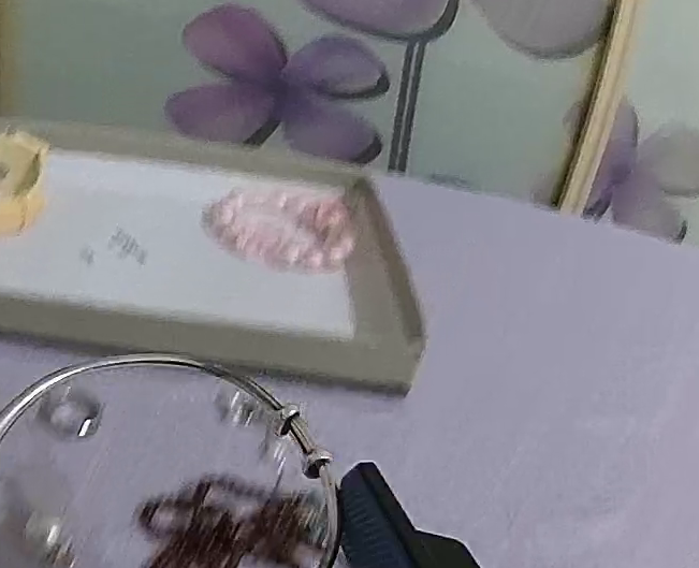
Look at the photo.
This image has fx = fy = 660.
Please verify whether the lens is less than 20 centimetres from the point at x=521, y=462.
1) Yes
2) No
2) No
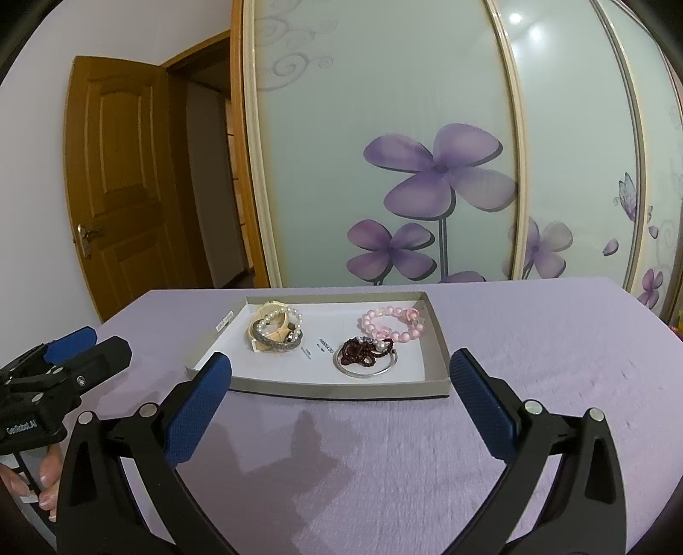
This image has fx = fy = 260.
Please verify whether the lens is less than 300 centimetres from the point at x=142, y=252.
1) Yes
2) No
1) Yes
